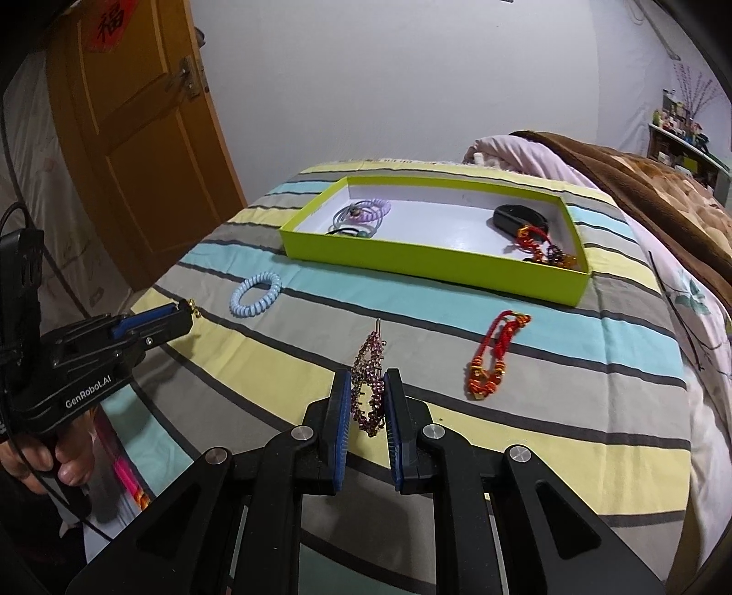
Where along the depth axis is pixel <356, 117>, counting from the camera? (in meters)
1.090 meters
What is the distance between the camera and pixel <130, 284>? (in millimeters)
1355 millimeters
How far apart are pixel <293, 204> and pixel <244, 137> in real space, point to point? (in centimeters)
109.8 centimeters
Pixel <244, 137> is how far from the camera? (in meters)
1.112 meters
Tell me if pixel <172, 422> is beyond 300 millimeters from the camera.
no
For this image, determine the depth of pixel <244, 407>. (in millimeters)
169 millimeters
